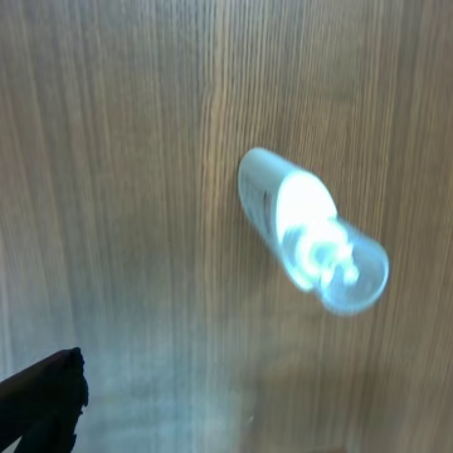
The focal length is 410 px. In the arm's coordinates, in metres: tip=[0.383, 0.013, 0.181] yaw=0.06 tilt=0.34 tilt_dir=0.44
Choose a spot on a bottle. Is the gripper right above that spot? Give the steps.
Bottle: pixel (334, 259)
Spot straight below the gripper: (189, 185)
Gap right in the image ≈ 0.043 m
Gap up in the image ≈ -0.004 m
Image right, in the arm's axes = (cos(yaw), sin(yaw)) = (cos(0.06), sin(0.06)) = (0.998, 0.060)
Image up, in the arm's axes = (-sin(yaw), cos(yaw)) = (-0.060, 0.998)
Move = gap right * image right + gap up * image up = 0.043 * (0.998, 0.060) + (-0.004) * (-0.060, 0.998) = (0.043, -0.001) m
New position = tip + move = (0.383, 0.013) + (0.043, -0.001) = (0.426, 0.012) m
Distance to move = sqrt(0.043^2 + (-0.001)^2) = 0.043 m
Lined up (within 0.02 m)? 0.043 >= 0.02, so no
